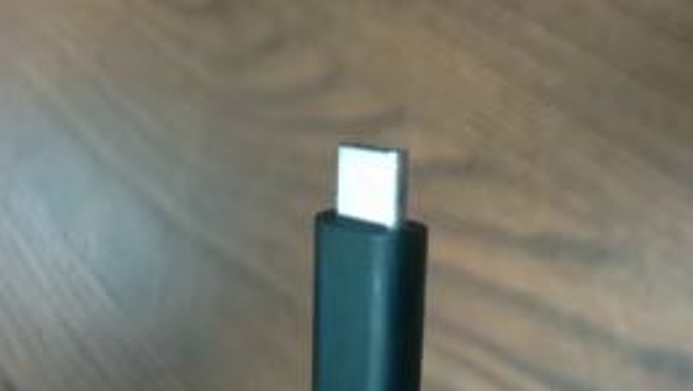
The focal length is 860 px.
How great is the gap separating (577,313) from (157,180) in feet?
0.574

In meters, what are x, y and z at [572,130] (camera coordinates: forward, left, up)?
(0.230, -0.061, 0.018)

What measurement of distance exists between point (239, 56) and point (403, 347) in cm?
24.3

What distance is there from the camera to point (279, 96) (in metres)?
0.299

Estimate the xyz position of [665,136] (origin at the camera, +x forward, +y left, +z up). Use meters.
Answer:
(0.215, -0.081, 0.015)

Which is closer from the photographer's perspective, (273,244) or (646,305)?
(646,305)

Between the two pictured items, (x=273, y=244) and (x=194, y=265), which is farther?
(x=194, y=265)

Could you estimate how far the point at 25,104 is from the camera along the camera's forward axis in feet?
1.294

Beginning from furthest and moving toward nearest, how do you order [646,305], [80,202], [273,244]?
1. [80,202]
2. [273,244]
3. [646,305]

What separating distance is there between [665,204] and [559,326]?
4.1 centimetres

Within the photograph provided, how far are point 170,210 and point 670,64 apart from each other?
0.186m

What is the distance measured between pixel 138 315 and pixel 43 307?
0.060 metres

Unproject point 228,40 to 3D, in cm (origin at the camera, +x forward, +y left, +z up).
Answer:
(32.0, 4.3, 5.7)

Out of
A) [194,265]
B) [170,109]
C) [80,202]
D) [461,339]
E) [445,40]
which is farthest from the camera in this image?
[80,202]

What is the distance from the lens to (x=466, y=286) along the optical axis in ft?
0.792

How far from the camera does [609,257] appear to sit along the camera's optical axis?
0.218 m

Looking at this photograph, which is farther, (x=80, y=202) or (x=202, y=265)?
(x=80, y=202)

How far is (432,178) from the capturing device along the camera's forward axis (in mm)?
254

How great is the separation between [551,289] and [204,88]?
158 millimetres

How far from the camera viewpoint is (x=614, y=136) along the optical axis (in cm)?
22.3

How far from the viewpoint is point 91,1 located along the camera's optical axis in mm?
378

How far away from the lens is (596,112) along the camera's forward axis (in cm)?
22.7

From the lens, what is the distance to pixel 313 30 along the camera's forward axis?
295 mm
